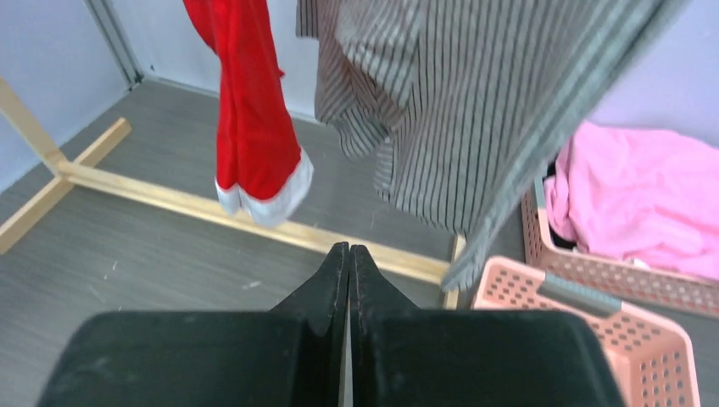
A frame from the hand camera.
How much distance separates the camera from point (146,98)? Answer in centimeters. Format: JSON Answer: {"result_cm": 70.8}
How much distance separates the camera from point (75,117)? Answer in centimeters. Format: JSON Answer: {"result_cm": 69.0}
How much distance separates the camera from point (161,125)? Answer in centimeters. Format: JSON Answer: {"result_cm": 66.0}
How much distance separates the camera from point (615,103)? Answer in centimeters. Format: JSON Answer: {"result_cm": 50.6}
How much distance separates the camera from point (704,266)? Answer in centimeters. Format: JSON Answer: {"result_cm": 40.9}
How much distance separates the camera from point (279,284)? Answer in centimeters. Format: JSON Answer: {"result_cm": 47.7}
